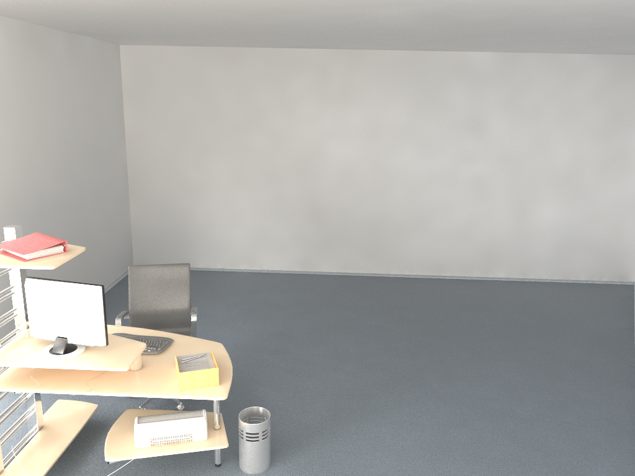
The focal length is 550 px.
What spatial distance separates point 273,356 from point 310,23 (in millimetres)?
3007

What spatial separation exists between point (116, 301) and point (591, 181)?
6.22 meters

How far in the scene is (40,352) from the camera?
325 cm

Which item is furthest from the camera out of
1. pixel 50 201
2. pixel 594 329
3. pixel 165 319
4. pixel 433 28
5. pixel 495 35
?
pixel 594 329

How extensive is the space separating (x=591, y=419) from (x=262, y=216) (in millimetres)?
4670

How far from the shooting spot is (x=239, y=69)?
23.2 ft

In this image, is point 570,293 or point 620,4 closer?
point 620,4

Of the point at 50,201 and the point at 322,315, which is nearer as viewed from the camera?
the point at 50,201

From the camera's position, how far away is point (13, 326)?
193 inches

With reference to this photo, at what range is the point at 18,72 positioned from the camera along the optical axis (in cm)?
485

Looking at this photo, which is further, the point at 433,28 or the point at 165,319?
the point at 433,28

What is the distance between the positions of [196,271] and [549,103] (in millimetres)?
5173

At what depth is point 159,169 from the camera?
743 cm

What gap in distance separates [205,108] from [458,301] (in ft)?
13.4

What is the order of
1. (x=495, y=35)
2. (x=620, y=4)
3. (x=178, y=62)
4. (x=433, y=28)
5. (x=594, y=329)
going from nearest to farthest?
(x=620, y=4) → (x=433, y=28) → (x=495, y=35) → (x=594, y=329) → (x=178, y=62)

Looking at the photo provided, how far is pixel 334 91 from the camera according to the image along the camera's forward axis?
279 inches

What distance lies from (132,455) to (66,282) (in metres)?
1.11

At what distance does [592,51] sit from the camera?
6471 mm

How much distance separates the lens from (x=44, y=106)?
5.30 meters

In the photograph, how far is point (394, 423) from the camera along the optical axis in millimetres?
4184

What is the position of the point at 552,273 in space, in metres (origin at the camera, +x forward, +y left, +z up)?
(7.57, -3.23, -0.49)

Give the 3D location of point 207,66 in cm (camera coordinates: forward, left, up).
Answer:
(708, 142, 221)

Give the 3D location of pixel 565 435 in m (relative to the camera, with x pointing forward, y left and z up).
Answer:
(4.08, -1.84, -1.46)
